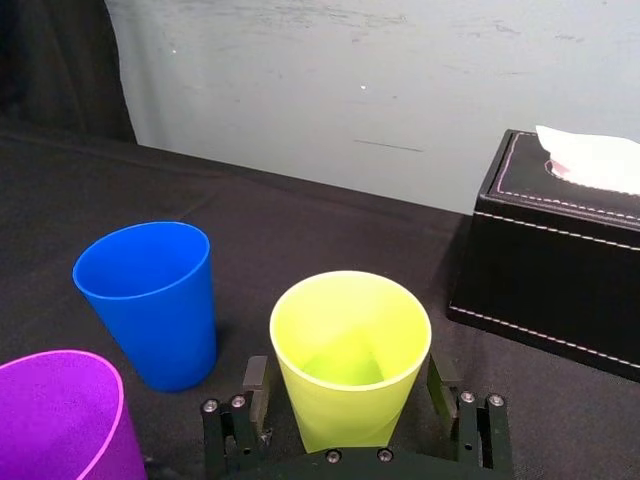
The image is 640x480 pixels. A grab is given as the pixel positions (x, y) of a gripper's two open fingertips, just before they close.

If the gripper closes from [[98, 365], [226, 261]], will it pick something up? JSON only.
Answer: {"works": true}

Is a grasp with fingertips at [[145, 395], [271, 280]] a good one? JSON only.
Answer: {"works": false, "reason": "slips"}

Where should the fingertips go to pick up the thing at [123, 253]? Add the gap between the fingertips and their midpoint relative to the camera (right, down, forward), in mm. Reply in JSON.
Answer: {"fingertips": [[70, 329], [235, 274]], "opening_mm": 85, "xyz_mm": [-88, 28, 209]}

